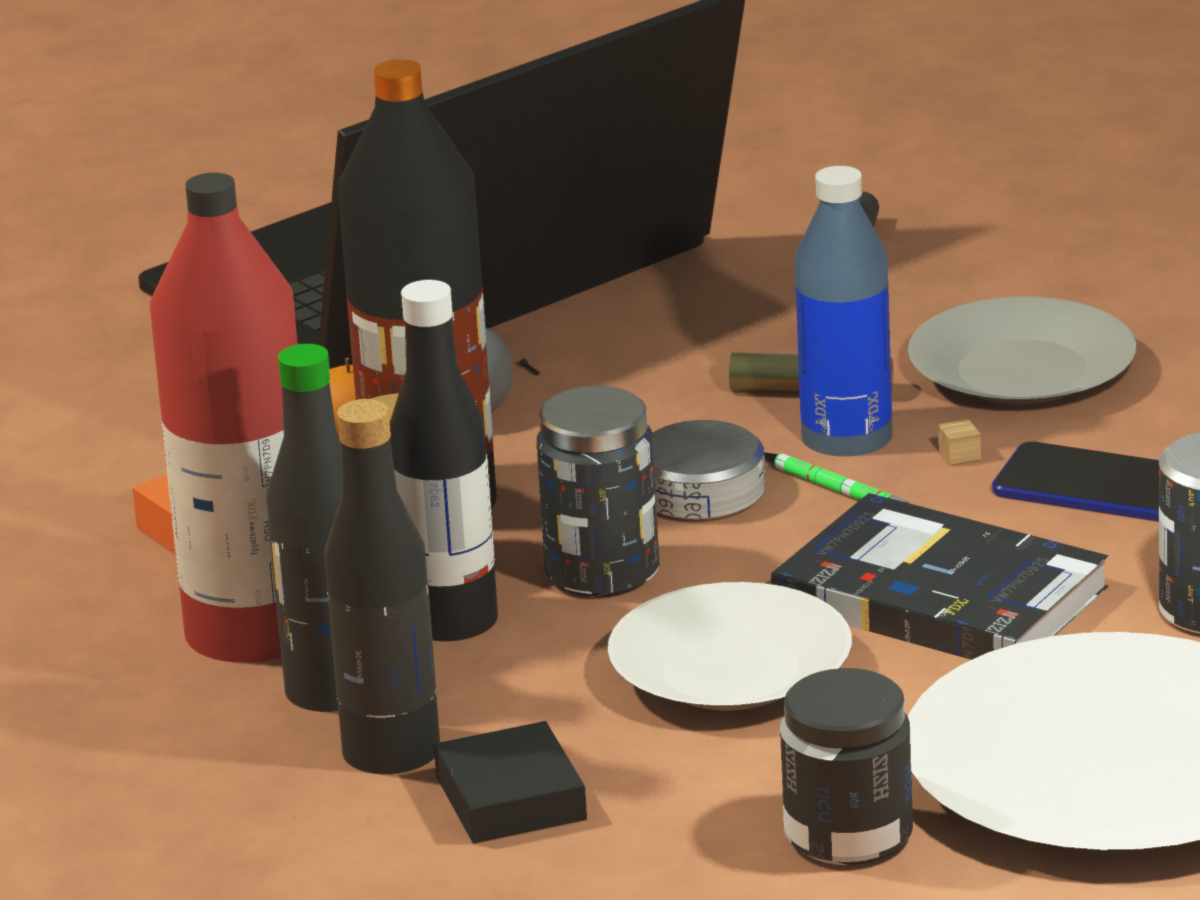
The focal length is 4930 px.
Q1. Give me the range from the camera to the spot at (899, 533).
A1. Estimated at 3.15 metres.

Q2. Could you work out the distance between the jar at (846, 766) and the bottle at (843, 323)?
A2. Best guess: 0.51 metres.

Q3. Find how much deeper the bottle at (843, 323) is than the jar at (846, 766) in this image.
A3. By about 0.43 metres.

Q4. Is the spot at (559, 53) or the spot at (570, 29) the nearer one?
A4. It's the spot at (559, 53).

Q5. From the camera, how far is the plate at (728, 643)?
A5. Maybe 3.07 metres.

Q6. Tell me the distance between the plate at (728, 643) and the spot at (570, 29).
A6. Best guess: 1.00 metres.

